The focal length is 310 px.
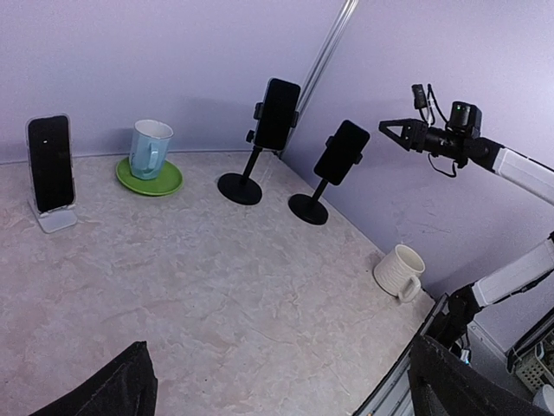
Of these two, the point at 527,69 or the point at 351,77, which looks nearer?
the point at 527,69

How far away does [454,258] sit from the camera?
74.0cm

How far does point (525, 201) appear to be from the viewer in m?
0.592

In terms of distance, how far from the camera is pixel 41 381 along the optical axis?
0.772ft

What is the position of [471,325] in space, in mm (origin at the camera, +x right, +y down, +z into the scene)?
(527, 318, 677)

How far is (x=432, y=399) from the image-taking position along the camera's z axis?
77 millimetres

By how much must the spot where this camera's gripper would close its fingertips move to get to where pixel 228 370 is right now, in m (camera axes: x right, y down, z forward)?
(-0.068, 0.166, 0.274)

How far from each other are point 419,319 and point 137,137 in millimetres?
723

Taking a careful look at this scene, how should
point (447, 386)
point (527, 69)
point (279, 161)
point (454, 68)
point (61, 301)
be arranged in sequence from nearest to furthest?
point (447, 386) < point (61, 301) < point (527, 69) < point (454, 68) < point (279, 161)

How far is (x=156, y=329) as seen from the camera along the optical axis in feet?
1.215

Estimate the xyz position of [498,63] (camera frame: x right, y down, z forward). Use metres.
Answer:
(0.561, -0.368, 0.576)

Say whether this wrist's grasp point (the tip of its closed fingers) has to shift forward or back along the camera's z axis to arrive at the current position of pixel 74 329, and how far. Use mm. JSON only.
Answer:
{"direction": "forward", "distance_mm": 216}

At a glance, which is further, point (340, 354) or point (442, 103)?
point (442, 103)

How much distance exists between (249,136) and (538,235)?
0.760 meters

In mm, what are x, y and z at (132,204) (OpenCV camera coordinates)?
(-281, -9, 543)

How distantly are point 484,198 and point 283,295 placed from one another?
0.571 meters

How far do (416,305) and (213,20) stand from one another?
831 mm

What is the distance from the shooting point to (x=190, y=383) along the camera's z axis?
0.331 meters

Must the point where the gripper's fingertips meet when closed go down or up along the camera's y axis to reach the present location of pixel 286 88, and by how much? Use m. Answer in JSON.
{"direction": "up", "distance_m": 0.289}

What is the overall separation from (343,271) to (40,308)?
580 millimetres

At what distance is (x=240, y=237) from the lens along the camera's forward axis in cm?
60.9

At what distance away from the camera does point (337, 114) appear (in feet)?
3.056

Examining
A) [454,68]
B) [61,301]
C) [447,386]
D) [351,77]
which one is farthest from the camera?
[351,77]

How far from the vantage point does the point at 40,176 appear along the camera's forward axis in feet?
1.192

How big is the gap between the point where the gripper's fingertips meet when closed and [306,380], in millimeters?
369

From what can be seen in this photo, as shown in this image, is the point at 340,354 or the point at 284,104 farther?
the point at 284,104

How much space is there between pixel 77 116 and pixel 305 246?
585 mm
